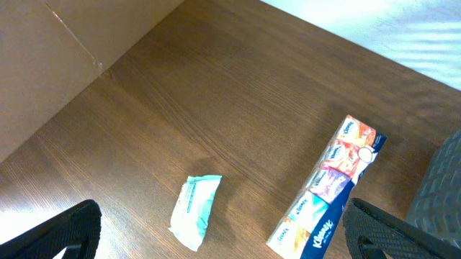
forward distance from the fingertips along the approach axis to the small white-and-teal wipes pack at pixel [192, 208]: 22.1 centimeters.
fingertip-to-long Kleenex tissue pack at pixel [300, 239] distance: 30.1 centimeters.
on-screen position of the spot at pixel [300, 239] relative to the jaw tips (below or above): Below.
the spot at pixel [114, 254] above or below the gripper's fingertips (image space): Below.
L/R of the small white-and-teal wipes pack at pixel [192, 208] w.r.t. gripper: Left.
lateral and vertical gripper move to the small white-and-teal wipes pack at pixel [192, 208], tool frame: 6.4 centimeters left, 21.6 centimeters down.
